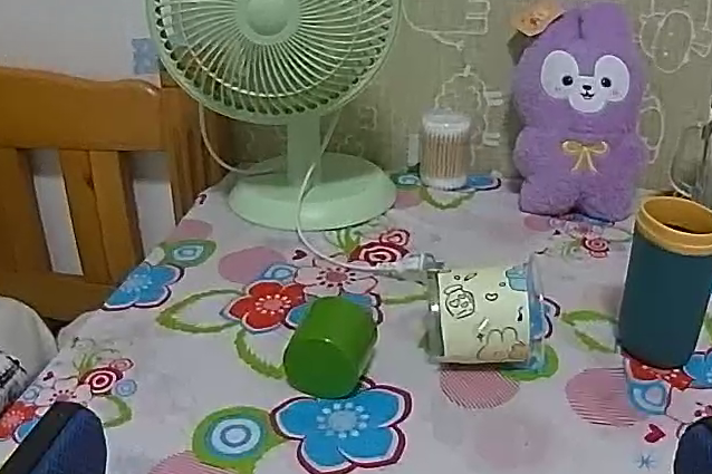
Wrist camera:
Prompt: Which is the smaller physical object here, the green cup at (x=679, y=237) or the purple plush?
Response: the green cup

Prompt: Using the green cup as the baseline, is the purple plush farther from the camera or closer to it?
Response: farther

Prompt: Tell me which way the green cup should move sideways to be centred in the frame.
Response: left

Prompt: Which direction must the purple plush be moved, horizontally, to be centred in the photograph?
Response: left

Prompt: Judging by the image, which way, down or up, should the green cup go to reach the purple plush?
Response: up

